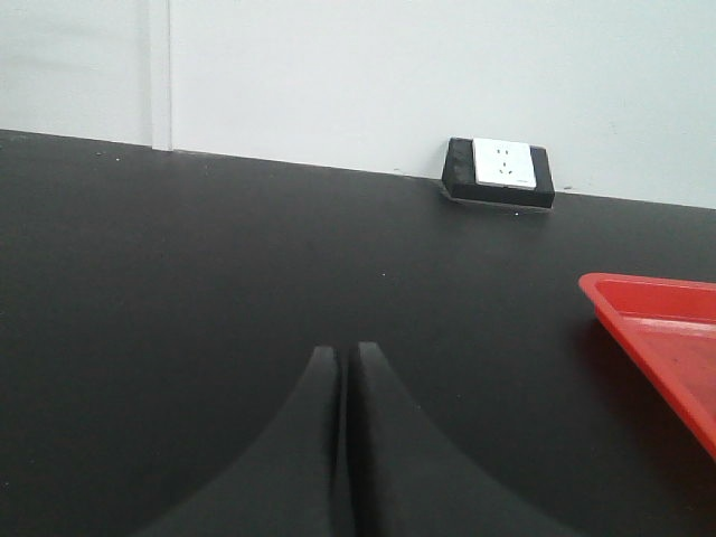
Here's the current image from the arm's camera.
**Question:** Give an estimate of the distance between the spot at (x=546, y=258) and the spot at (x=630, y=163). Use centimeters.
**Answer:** 36.1 centimeters

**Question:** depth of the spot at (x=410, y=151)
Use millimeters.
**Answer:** 869 millimeters

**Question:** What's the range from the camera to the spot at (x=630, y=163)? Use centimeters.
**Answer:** 88.1 centimeters

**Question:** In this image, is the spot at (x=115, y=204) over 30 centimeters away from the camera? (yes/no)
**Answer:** Yes

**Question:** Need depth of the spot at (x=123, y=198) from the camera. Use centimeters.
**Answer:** 65.3 centimeters

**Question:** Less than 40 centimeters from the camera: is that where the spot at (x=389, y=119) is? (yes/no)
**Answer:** No

